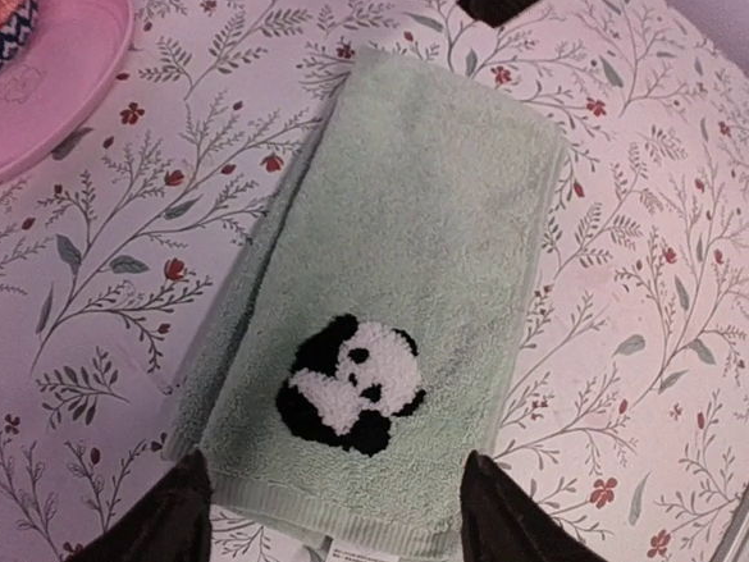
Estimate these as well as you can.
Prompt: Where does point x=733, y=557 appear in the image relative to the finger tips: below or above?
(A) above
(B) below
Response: B

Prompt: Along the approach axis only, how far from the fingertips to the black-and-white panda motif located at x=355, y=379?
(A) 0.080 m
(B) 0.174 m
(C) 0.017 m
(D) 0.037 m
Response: A

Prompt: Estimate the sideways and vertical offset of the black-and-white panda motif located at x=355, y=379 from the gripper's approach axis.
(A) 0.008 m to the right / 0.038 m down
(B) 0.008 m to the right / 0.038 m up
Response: A

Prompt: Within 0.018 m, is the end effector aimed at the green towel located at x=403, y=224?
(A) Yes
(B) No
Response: B

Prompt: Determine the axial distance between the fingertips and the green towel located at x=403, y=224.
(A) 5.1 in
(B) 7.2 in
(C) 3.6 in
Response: A

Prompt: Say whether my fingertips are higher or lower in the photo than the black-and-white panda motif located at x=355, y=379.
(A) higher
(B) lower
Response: B

